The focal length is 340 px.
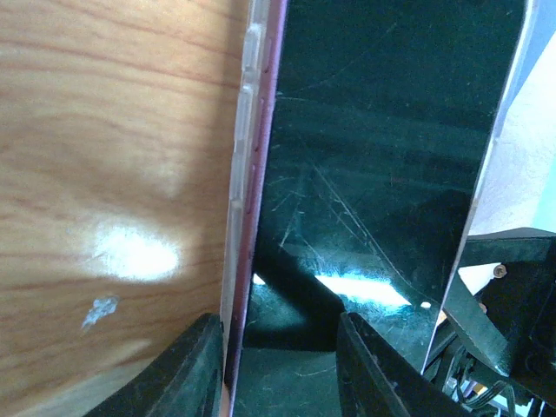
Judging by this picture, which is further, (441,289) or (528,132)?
(528,132)

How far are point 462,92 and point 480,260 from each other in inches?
2.81

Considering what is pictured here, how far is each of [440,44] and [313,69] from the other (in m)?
0.035

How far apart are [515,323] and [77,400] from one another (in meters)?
0.166

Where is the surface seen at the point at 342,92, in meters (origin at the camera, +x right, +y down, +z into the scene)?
(0.017, -0.029, 0.083)

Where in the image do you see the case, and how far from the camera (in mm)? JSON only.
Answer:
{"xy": [241, 130], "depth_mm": 86}

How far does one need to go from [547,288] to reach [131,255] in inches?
6.77

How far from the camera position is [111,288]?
2.86 inches

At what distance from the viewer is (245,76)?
0.270ft

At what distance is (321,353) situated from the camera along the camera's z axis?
0.104m

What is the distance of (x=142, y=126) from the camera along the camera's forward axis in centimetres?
6.8

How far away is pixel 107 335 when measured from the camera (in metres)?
0.075

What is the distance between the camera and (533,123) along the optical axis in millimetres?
356

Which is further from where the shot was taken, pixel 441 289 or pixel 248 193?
pixel 441 289

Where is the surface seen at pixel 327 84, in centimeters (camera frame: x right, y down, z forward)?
(1.3, -3.0, 8.2)

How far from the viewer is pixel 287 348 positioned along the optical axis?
0.100m

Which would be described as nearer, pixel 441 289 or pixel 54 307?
pixel 54 307

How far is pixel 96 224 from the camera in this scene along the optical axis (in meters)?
0.067
